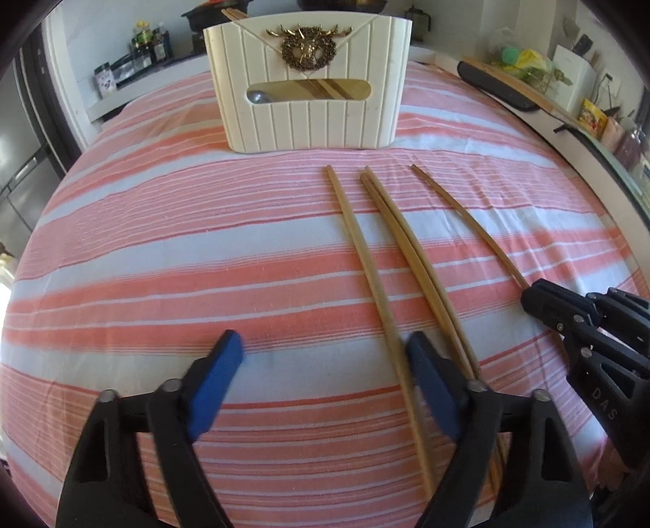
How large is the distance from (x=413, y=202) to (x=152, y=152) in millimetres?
280

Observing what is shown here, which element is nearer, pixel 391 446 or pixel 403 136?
pixel 391 446

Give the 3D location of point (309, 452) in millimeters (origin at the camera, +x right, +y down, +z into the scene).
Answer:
(-6, 80, 88)

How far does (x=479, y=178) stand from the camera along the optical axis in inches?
7.49

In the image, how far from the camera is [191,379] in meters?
0.072

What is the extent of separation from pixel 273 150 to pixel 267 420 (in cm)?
20.3

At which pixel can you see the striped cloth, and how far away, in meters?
[163,244], 0.148 meters

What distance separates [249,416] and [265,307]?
0.056m

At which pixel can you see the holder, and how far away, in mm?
[309,110], 171 mm

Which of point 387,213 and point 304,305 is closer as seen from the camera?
point 304,305

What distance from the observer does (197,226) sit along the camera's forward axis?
156 millimetres

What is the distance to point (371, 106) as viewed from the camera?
0.168 m

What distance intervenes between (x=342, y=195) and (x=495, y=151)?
0.722 feet

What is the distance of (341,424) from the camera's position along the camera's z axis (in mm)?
95

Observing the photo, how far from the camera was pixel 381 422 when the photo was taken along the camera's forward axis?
9.5 centimetres

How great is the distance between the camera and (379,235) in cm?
15.0

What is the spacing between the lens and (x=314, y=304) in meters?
0.127

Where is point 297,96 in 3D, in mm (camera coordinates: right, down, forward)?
(-19, -134, 161)

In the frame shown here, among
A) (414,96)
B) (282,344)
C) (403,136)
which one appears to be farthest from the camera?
(414,96)
